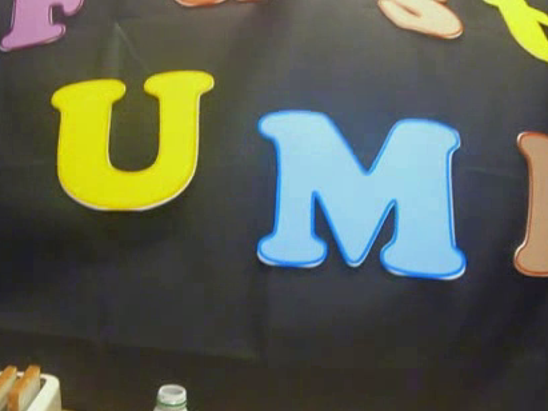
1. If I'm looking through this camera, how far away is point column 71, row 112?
76.4 centimetres.
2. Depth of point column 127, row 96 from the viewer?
77.1 centimetres.
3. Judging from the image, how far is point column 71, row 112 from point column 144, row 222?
28.7 centimetres.
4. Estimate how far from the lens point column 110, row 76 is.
77.4 centimetres.
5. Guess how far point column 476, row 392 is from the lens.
75.6 centimetres.
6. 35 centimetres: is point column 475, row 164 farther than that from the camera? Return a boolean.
True
